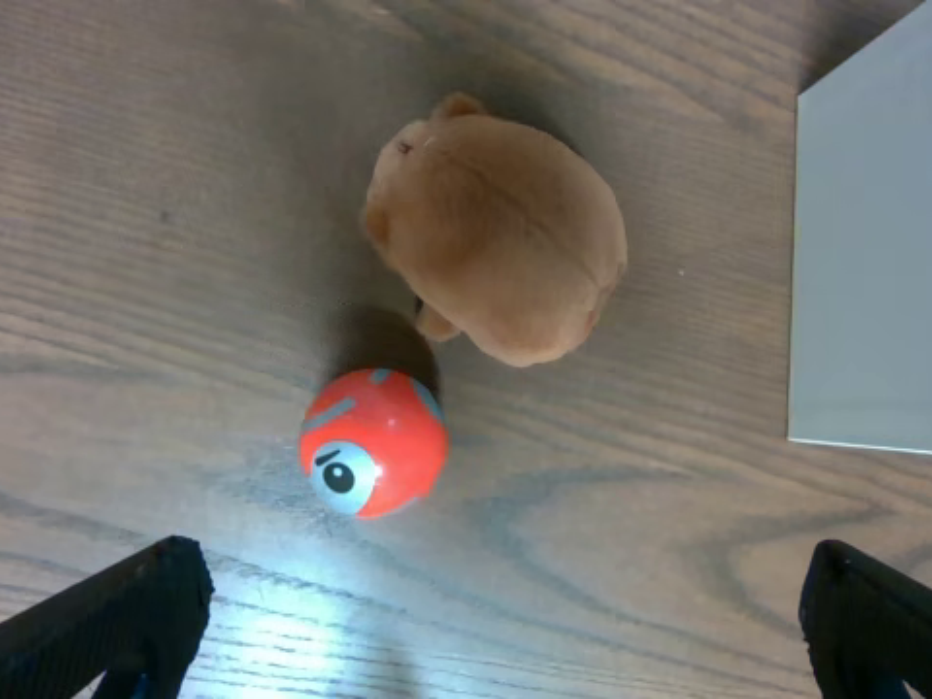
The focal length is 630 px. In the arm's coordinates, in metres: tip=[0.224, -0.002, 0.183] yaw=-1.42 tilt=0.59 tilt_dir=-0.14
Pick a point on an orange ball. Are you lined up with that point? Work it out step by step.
Orange ball: pixel (371, 449)
Where the gripper would land: (419, 480)
Gap right in the image ~ -0.018 m
Gap up in the image ~ 0.012 m
Image right, in the arm's axes = (cos(yaw), sin(yaw)) = (cos(-1.42), sin(-1.42)) = (0.150, -0.989)
Image up, in the arm's axes = (-sin(yaw), cos(yaw)) = (0.989, 0.150)
Move = gap right * image right + gap up * image up = -0.018 * (0.150, -0.989) + 0.012 * (0.989, 0.150) = (0.009, 0.020) m
Goal = tip + move = (0.224, -0.002) + (0.009, 0.020) = (0.233, 0.018) m
Distance to move = sqrt(0.009**2 + 0.020**2) = 0.022 m
Lined up (within 0.02 m)? 0.022 >= 0.02, so no
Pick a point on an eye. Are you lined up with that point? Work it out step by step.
Eye: pixel (342, 474)
Where the gripper would land: (419, 480)
Gap right in the image ~ -0.028 m
Gap up in the image ~ 0.002 m
Image right, in the arm's axes = (cos(yaw), sin(yaw)) = (cos(-1.42), sin(-1.42)) = (0.150, -0.989)
Image up, in the arm's axes = (-sin(yaw), cos(yaw)) = (0.989, 0.150)
Move = gap right * image right + gap up * image up = -0.028 * (0.150, -0.989) + 0.002 * (0.989, 0.150) = (-0.002, 0.028) m
Goal = tip + move = (0.224, -0.002) + (-0.002, 0.028) = (0.222, 0.026) m
Distance to move = sqrt((-0.002)**2 + 0.028**2) = 0.028 m
Lined up (within 0.02 m)? 0.028 >= 0.02, so no
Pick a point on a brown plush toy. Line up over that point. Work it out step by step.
Brown plush toy: pixel (494, 214)
Where the gripper would land: (419, 480)
Gap right in the image ~ 0.021 m
Gap up in the image ~ 0.095 m
Image right, in the arm's axes = (cos(yaw), sin(yaw)) = (cos(-1.42), sin(-1.42)) = (0.150, -0.989)
Image up, in the arm's axes = (-sin(yaw), cos(yaw)) = (0.989, 0.150)
Move = gap right * image right + gap up * image up = 0.021 * (0.150, -0.989) + 0.095 * (0.989, 0.150) = (0.097, -0.007) m
Goal = tip + move = (0.224, -0.002) + (0.097, -0.007) = (0.321, -0.009) m
Distance to move = sqrt(0.097**2 + (-0.007)**2) = 0.097 m
Lined up to begin with (within 0.02 m)? 0.097 >= 0.02, so no
